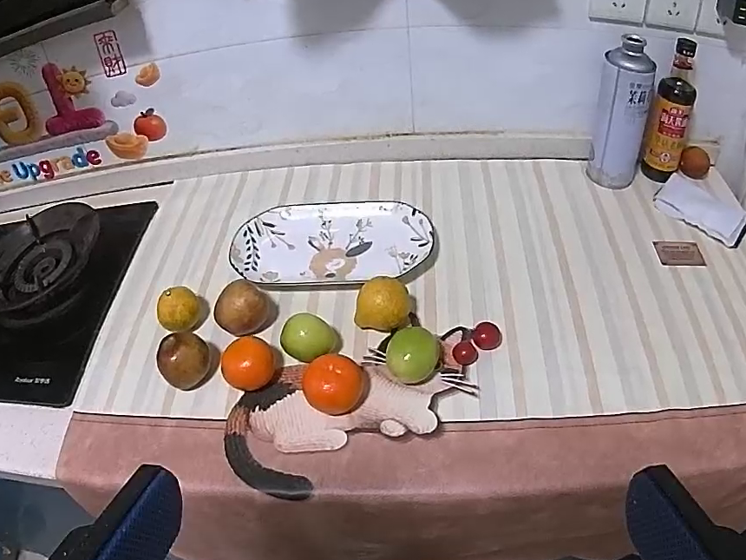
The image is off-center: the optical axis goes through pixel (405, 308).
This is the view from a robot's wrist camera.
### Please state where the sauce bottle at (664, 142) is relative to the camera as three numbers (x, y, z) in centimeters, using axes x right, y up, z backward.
[41.4, 27.3, -74.5]

